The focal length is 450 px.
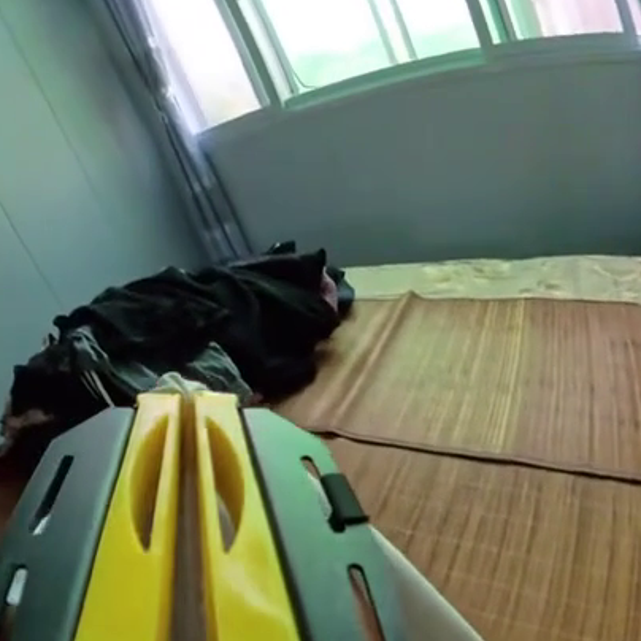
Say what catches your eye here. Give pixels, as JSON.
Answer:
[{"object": "shirt", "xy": [446, 632]}]

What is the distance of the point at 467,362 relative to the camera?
3.585 ft

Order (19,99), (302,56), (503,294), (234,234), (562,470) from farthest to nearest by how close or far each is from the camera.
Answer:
(234,234) > (302,56) > (19,99) > (503,294) > (562,470)

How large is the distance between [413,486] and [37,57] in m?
2.592

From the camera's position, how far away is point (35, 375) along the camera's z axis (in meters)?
1.007

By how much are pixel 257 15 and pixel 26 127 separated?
133.3 cm

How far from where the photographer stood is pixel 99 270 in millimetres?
2143

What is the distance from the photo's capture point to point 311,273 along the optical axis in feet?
4.457

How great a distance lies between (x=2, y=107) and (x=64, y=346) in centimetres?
153.9

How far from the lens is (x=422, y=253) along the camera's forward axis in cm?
225.6

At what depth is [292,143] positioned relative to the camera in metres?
2.260

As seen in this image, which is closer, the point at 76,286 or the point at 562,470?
the point at 562,470

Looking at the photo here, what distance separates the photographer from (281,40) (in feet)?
7.154

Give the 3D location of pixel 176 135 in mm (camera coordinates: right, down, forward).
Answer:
(-772, -1106, 2430)

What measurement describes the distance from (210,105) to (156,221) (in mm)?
764

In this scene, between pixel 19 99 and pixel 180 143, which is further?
pixel 180 143

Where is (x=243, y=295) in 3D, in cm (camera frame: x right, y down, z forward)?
(-20.7, -7.0, 121.3)

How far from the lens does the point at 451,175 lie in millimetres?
2028
